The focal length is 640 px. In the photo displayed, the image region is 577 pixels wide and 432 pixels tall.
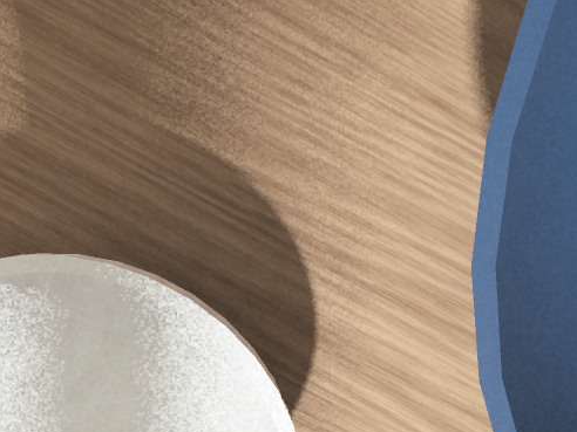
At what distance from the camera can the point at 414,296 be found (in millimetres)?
126

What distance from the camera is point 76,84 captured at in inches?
4.82

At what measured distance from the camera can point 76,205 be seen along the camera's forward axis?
0.129 metres

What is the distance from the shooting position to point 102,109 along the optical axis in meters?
0.123

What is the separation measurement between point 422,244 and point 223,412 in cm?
5.4

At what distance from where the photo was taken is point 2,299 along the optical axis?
0.408 ft

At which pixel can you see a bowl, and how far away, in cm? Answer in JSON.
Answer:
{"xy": [107, 400], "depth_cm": 13.7}

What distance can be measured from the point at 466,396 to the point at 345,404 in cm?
2.5

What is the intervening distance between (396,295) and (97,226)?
0.061 m

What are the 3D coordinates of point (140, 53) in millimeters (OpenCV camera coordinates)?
(-27, -30, 119)

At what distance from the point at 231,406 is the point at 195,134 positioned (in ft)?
0.184

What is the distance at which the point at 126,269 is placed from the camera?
10.6 cm

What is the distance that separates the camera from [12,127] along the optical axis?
12.6 cm

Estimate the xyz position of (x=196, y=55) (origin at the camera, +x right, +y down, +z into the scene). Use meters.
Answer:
(-0.017, -0.029, 0.118)

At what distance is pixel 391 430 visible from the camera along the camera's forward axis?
0.135 meters
